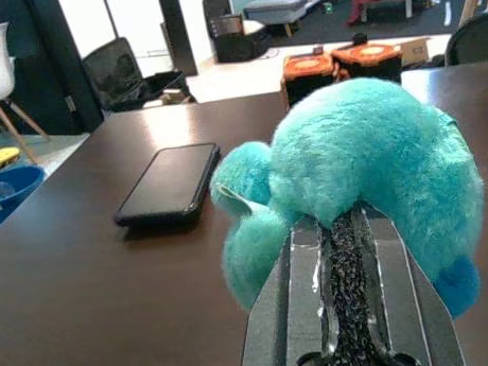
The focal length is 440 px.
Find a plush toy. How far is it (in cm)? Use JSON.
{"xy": [355, 163], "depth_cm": 10.9}
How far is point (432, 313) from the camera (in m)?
0.070
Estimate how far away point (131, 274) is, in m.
0.346
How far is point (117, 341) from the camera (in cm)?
28.6
